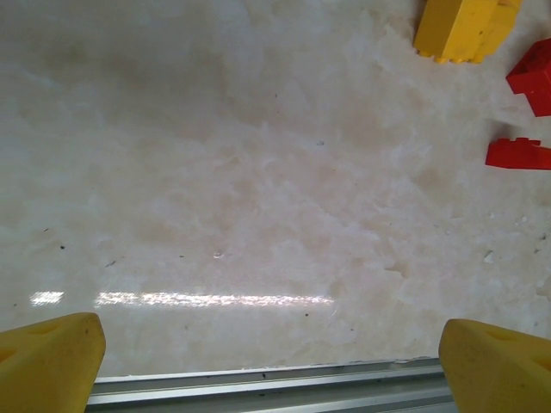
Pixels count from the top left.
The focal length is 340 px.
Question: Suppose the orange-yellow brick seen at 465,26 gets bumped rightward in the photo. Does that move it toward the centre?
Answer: no

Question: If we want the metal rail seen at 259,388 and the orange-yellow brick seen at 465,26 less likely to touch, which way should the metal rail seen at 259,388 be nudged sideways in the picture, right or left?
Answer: left

